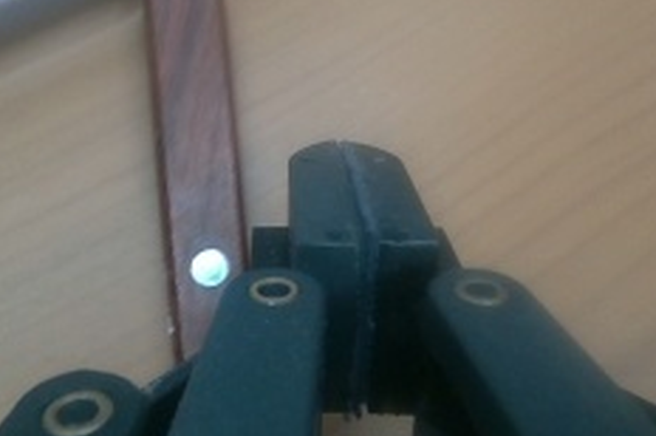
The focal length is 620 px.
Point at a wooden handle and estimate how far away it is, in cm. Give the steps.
Pixel: (193, 174)
Edges: (160, 167), (239, 160)
Size in pixels = sqrt((239 - 160)^2 + (167 - 160)^2) = 79 px
Actual size: about 1.3 cm
Distance from the camera = focal length * actual size / size in pixels = 620 * 1.3 / 79 = 10.2 cm
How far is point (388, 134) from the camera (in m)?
0.132
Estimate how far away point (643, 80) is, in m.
0.148
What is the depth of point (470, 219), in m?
0.128
